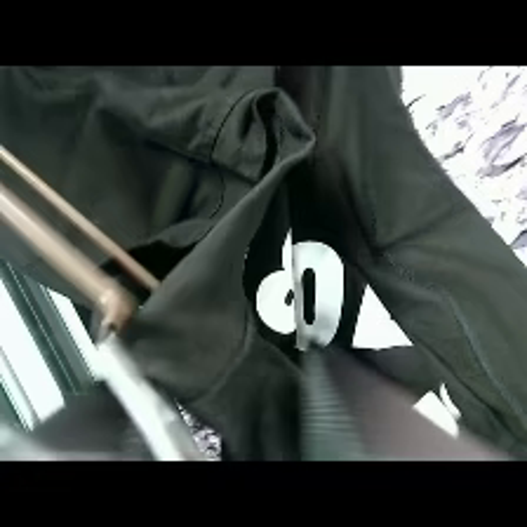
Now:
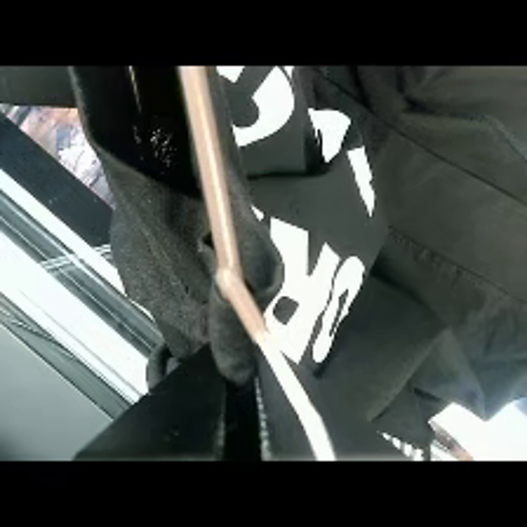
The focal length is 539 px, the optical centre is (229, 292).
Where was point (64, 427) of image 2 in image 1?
out of view
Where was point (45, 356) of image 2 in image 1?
out of view
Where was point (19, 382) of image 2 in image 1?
out of view
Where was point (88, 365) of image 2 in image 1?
[0, 376]
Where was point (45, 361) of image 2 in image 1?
out of view
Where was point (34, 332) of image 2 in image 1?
out of view
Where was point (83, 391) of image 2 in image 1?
out of view
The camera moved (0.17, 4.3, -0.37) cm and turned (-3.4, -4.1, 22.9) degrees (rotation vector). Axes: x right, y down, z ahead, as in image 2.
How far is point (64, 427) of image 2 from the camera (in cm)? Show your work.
In image 1: out of view, so can't triangulate
Depth ≈ 46.4 cm
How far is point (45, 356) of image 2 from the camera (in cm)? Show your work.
In image 1: out of view, so can't triangulate
Depth ≈ 46.2 cm
